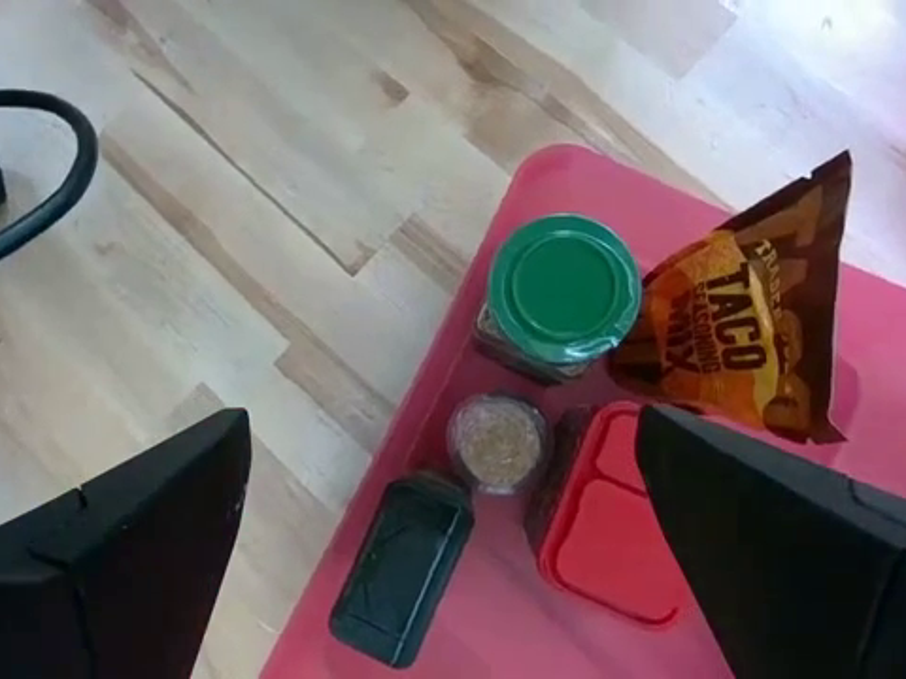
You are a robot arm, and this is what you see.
- To increase the gap between the taco seasoning pouch and the green-lidded jar by moving only the taco seasoning pouch, do I sweep it right or left in the image?
= right
- If the taco seasoning pouch and the green-lidded jar traded places, would the green-lidded jar then be on the left or right of the taco seasoning pouch in the photo?
= right
